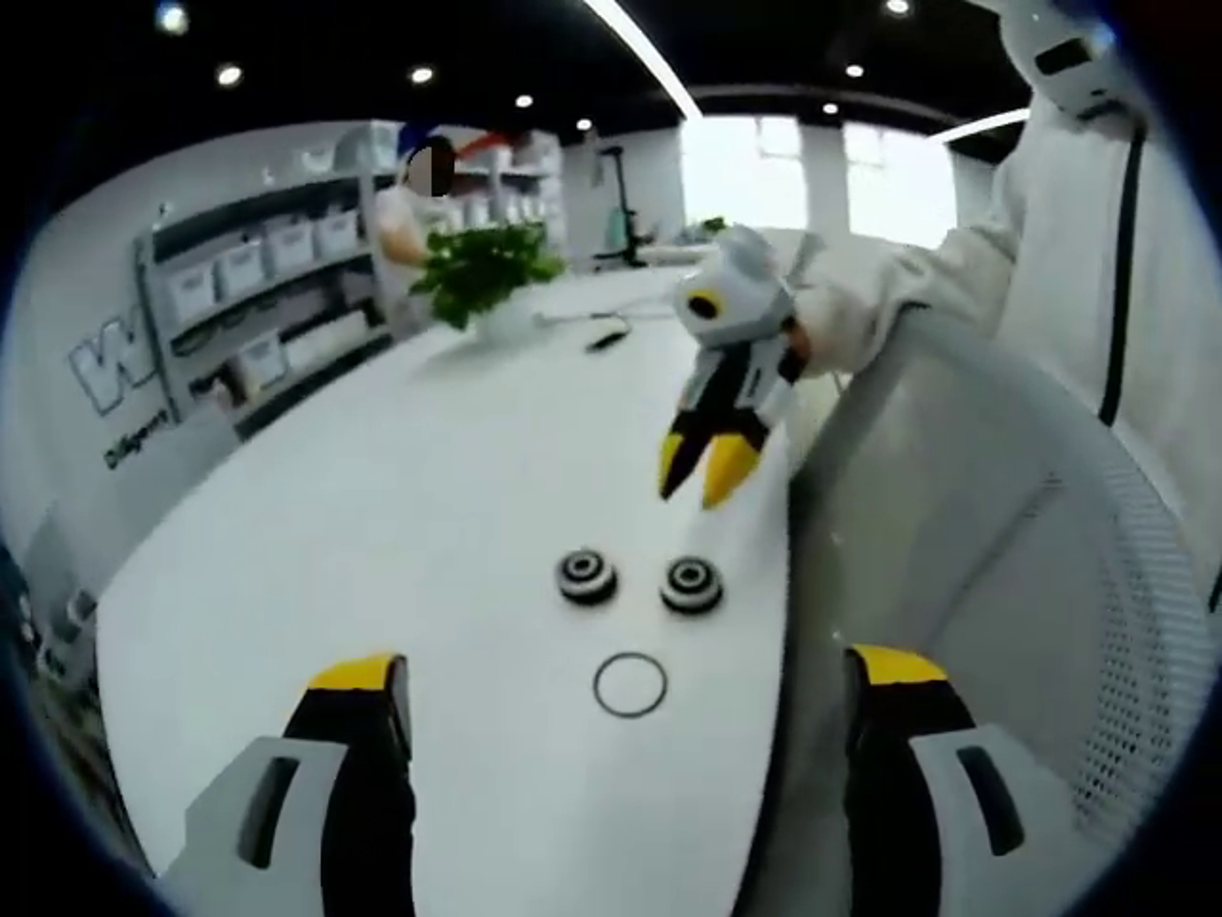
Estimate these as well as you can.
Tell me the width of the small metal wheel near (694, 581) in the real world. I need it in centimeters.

3.9 cm

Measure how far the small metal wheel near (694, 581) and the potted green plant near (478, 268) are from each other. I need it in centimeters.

My estimate is 77.4 cm.

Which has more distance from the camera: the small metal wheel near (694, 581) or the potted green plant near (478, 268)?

The potted green plant is deeper.

